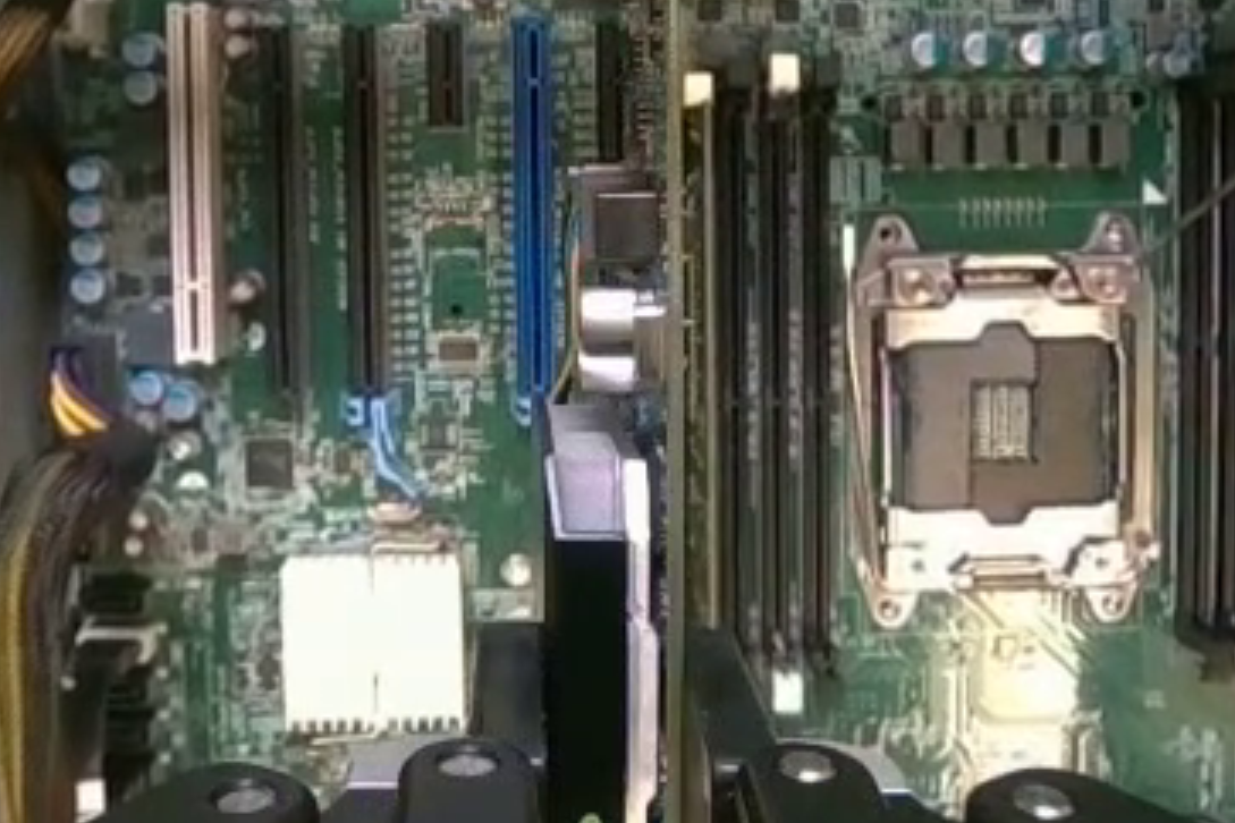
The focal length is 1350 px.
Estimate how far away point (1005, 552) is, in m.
0.331
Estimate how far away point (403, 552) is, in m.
0.331
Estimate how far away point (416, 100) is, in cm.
32.7
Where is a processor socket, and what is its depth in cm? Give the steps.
Pixel: (1005, 413)
Endpoints: (998, 256), (1008, 586)
Size in the image = √((1008 - 998)² + (586 - 256)²) = 330 px
Physical size ≈ 8.2 cm
Distance = focal length × physical size / size in the image = 1350 × 8.2 / 330 = 33.5 cm
